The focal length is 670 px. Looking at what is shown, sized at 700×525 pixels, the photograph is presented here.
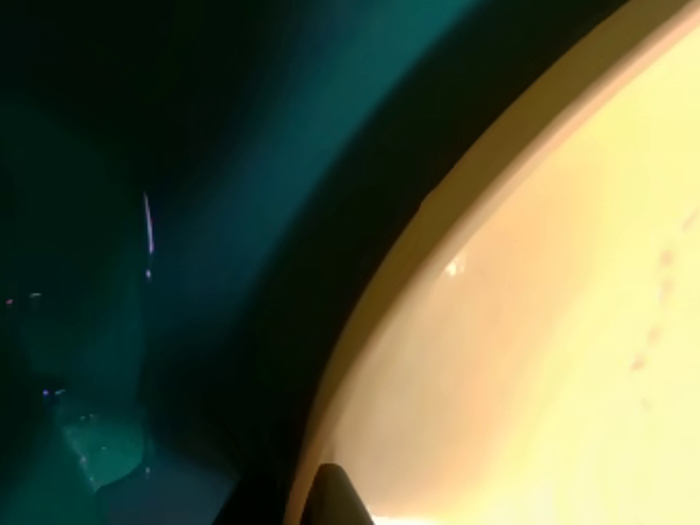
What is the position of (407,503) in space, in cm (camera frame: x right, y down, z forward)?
(0.9, 3.7, 10.3)

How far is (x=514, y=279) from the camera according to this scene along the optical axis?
0.277 feet

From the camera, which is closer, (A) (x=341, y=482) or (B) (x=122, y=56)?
(B) (x=122, y=56)

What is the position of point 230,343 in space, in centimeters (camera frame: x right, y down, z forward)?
(-1.5, 1.0, 8.4)

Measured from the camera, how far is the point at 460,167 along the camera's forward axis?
7.8cm

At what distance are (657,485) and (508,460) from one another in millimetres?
31

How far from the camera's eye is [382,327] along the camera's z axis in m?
0.09

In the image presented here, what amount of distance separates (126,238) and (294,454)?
0.04 metres

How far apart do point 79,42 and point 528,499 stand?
93 millimetres

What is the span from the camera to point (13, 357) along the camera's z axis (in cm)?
7.7

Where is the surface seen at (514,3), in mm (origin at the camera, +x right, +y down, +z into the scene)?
(16, -26, 69)

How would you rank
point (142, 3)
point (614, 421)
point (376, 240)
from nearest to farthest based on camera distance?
1. point (142, 3)
2. point (376, 240)
3. point (614, 421)

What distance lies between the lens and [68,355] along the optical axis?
3.12 inches

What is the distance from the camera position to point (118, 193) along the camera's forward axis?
6.9cm

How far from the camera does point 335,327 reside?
0.09 m

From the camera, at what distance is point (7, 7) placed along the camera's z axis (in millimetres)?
57

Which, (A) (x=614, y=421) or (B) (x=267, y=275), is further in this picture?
(A) (x=614, y=421)

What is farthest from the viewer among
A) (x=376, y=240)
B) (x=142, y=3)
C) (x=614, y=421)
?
(x=614, y=421)

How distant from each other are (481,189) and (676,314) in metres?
0.04

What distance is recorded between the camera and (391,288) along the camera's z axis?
0.271 ft

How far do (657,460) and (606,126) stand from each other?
6.2cm

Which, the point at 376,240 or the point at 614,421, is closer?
the point at 376,240

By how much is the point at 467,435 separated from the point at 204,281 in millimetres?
45
